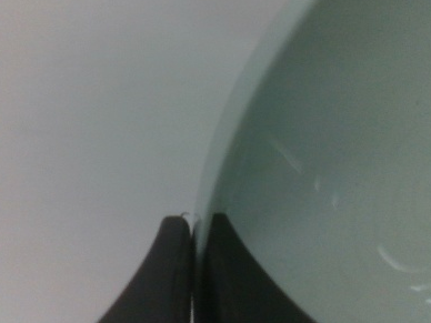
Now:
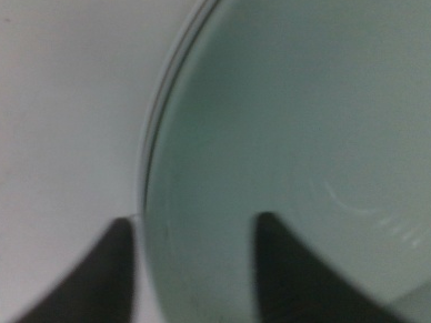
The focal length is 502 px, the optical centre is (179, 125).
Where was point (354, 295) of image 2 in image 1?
on the gripper
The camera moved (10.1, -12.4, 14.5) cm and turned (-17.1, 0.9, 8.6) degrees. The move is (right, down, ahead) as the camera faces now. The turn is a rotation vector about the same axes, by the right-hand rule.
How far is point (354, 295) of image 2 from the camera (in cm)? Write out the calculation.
Same point in image 1: it moves with the camera, so can't triangulate
Depth by eye ~ 8.2 cm
